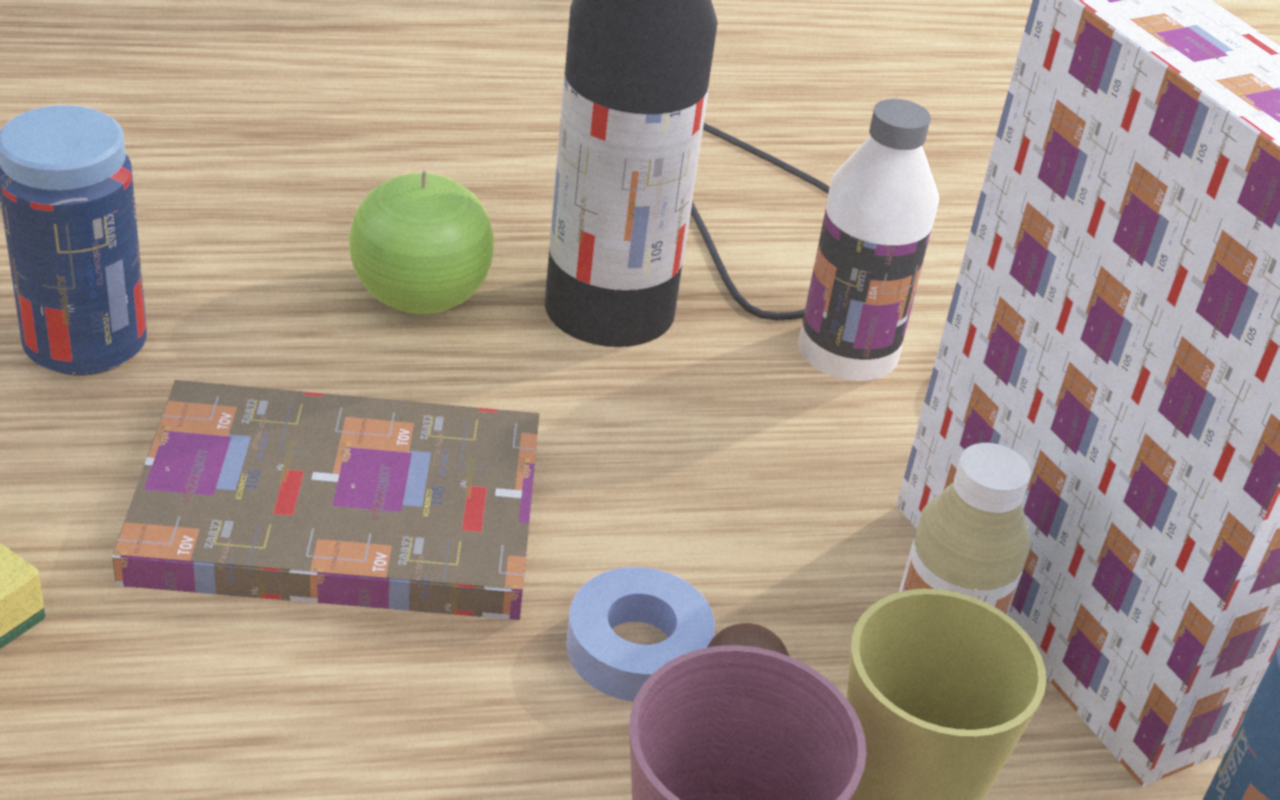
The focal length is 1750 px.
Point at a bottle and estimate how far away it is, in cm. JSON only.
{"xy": [871, 248], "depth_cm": 92.6}
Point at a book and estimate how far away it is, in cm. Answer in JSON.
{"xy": [333, 501], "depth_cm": 83.4}
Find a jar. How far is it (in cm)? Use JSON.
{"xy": [72, 239], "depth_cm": 85.6}
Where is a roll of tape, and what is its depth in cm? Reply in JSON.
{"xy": [633, 603], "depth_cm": 81.3}
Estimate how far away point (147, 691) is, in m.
0.759
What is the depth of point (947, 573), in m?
0.756
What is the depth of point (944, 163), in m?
1.177
